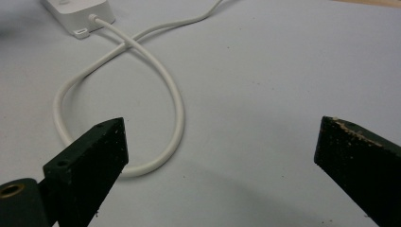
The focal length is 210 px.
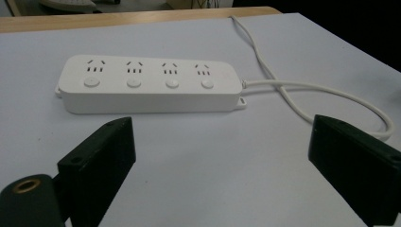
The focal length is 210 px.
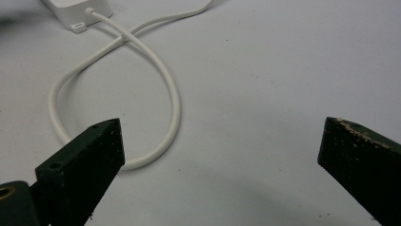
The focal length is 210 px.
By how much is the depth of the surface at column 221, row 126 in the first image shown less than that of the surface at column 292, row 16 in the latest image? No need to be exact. 11 cm.
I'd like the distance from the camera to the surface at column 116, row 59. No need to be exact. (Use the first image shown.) 24 cm.
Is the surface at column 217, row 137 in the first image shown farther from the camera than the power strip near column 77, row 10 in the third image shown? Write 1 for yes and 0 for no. 0
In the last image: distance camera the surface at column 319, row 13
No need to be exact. 28 cm.
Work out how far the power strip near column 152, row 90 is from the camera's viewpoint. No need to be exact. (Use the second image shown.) 22 cm.
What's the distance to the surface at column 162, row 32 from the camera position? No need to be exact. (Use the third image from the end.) 28 cm.
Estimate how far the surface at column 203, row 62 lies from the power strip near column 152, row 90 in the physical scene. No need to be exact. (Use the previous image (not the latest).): 9 cm.
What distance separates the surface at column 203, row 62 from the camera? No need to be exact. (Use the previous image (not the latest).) 28 cm.
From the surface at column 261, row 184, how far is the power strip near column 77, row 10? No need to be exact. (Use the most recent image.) 30 cm.
